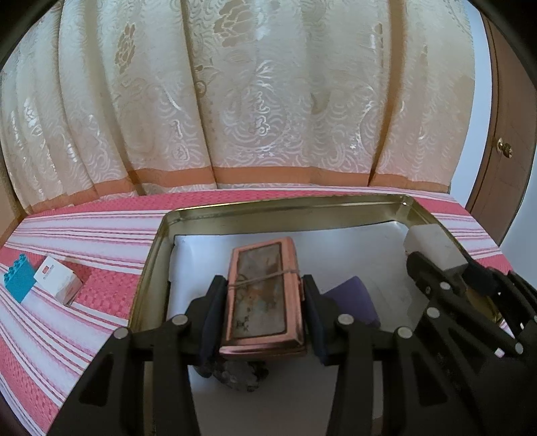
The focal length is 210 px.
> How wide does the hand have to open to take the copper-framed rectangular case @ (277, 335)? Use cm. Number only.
3.9
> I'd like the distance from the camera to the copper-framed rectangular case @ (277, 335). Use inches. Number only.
3.3
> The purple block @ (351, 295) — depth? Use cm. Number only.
12.7
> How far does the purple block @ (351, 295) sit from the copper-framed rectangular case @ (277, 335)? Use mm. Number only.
69
